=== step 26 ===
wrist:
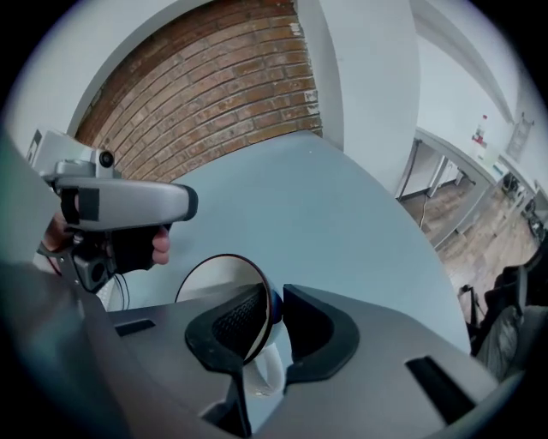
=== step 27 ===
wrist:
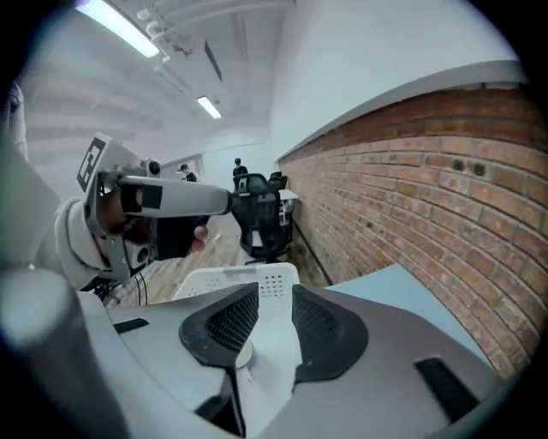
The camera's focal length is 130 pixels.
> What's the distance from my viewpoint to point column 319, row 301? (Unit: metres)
About 0.072m.
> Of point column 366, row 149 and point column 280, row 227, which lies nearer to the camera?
Point column 366, row 149.
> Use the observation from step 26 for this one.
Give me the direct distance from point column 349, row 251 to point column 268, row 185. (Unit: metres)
About 0.232m.
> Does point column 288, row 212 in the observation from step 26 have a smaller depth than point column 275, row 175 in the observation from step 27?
Yes.
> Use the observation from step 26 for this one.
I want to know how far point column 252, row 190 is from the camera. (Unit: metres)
About 0.318m.
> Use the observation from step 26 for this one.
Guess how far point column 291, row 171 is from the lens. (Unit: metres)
About 0.322m.
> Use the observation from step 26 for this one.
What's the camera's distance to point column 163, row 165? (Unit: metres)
About 0.530m.
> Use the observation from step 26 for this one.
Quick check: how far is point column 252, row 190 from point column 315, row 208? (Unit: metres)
About 0.166m.
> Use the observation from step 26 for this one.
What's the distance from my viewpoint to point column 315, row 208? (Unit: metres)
About 0.233m.
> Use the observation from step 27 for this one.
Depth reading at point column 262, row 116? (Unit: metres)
About 3.108m.
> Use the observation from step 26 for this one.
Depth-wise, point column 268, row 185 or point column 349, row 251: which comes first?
Point column 349, row 251.
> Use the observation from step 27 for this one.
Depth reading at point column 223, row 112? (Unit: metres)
About 2.914m.
